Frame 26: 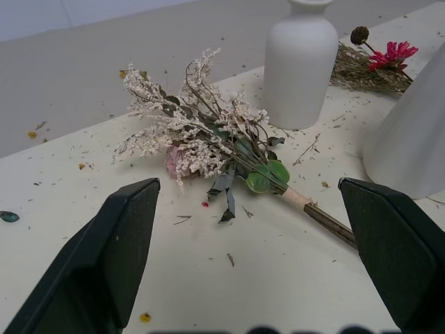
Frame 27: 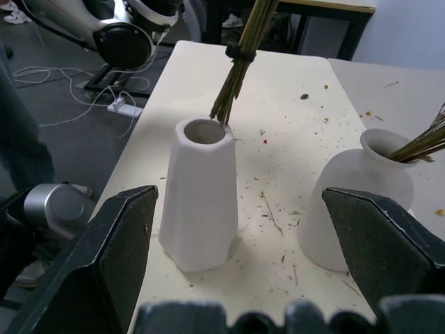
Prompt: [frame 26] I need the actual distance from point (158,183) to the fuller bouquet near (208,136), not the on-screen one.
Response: 14.2 cm

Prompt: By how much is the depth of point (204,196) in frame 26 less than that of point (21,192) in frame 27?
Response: 14.1 cm

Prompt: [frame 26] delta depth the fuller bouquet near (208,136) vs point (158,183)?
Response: 13.8 cm

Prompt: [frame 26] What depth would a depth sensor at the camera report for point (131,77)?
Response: 25.7 cm

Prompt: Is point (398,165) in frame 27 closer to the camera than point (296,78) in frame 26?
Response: Yes

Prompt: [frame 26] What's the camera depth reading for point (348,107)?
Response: 36.2 cm

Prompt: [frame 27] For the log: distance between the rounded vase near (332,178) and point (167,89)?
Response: 36.9 cm

